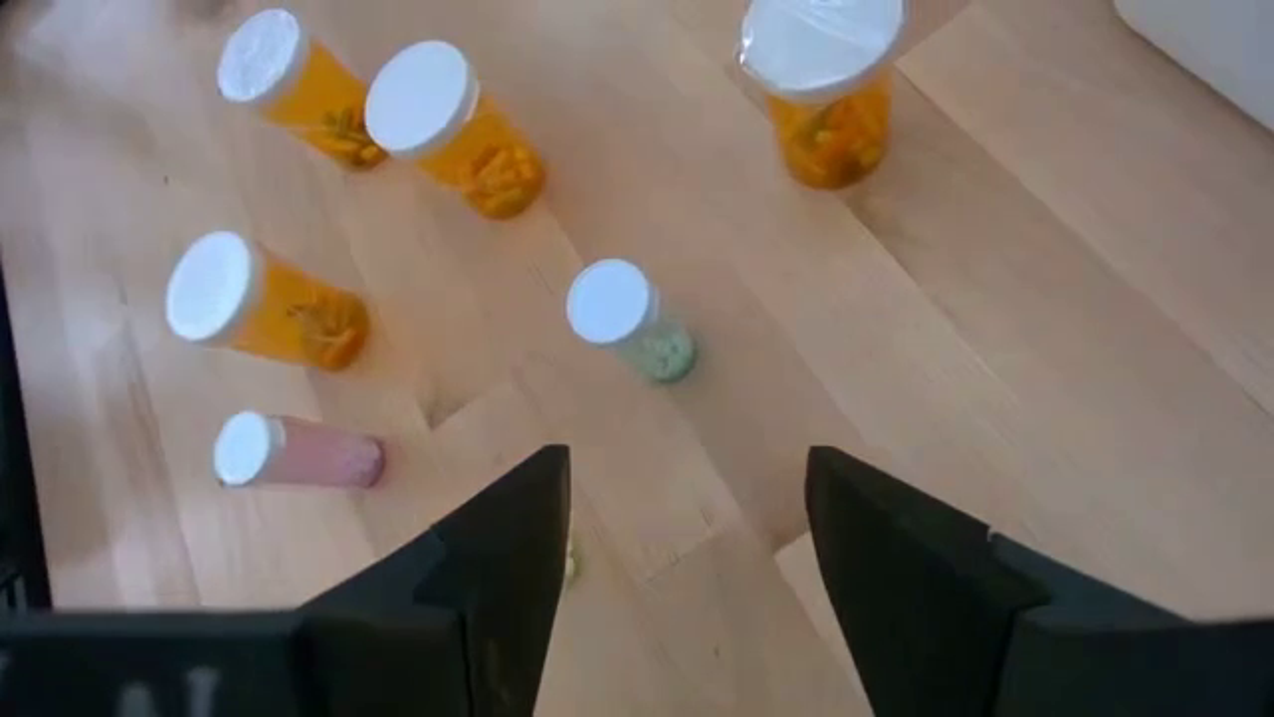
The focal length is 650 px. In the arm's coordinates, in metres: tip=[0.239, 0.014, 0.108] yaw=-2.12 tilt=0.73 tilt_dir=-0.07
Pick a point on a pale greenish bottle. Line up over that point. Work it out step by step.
Pale greenish bottle: pixel (618, 317)
Spot straight below the gripper: (801, 501)
Gap right in the image: about -0.039 m
Gap up in the image: about 0.049 m
Image right, in the arm's axes = (cos(yaw), sin(yaw)) = (cos(-2.12), sin(-2.12)) = (-0.522, -0.853)
Image up, in the arm's axes = (-sin(yaw), cos(yaw)) = (0.853, -0.522)
Move = gap right * image right + gap up * image up = -0.039 * (-0.522, -0.853) + 0.049 * (0.853, -0.522) = (0.062, 0.008) m
Goal = tip + move = (0.239, 0.014) + (0.062, 0.008) = (0.301, 0.022) m
Length of the move = sqrt(0.062^2 + 0.008^2) = 0.063 m
Already lined up (within 0.02 m)? 0.063 >= 0.02, so no
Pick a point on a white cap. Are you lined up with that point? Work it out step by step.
White cap: pixel (423, 96)
Spot straight below the gripper: (801, 501)
Gap right in the image: about -0.113 m
Gap up in the image: about 0.138 m
Image right, in the arm's axes = (cos(yaw), sin(yaw)) = (cos(-2.12), sin(-2.12)) = (-0.522, -0.853)
Image up, in the arm's axes = (-sin(yaw), cos(yaw)) = (0.853, -0.522)
Move = gap right * image right + gap up * image up = -0.113 * (-0.522, -0.853) + 0.138 * (0.853, -0.522) = (0.177, 0.024) m
Goal = tip + move = (0.239, 0.014) + (0.177, 0.024) = (0.416, 0.038) m
Length of the move = sqrt(0.177^2 + 0.024^2) = 0.179 m
Lined up (within 0.02 m)? 0.179 >= 0.02, so no
